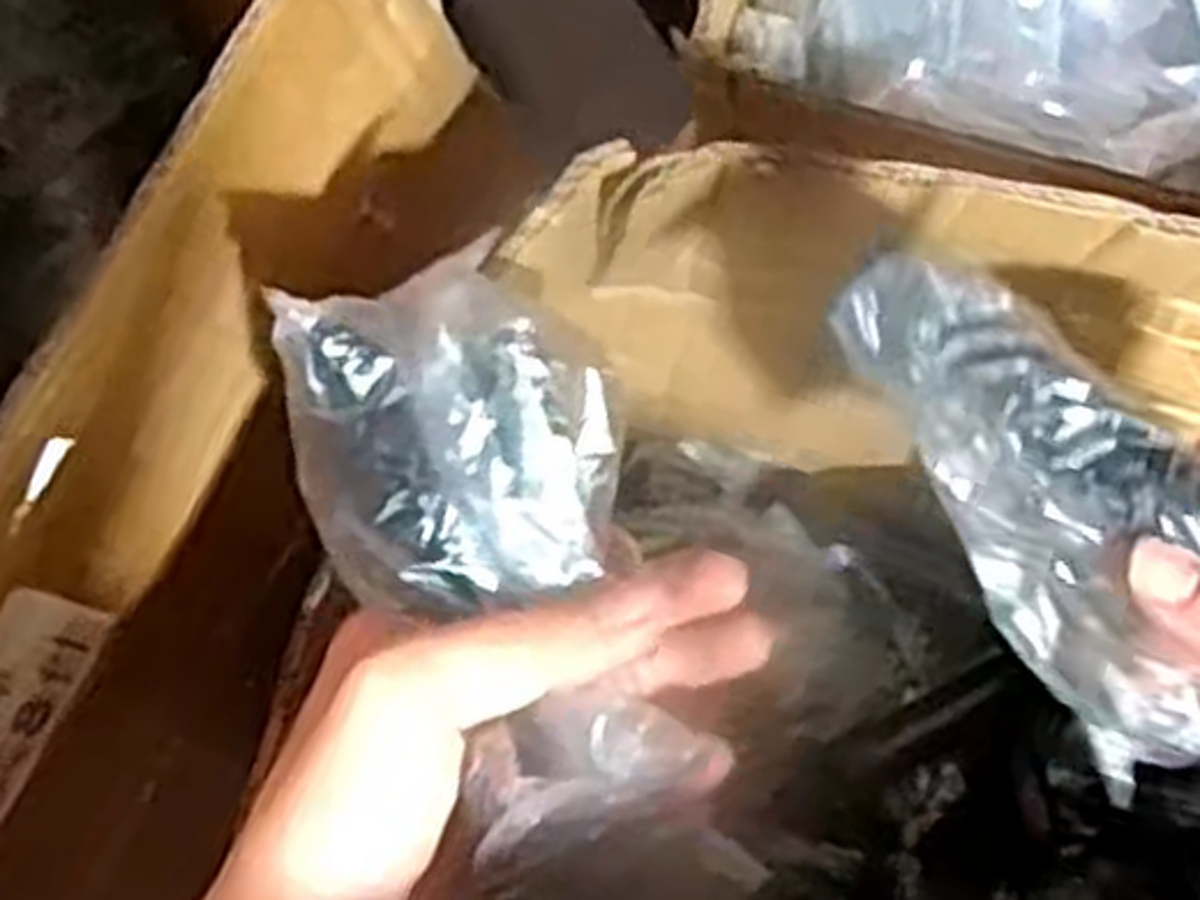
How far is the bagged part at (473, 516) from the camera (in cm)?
39.4
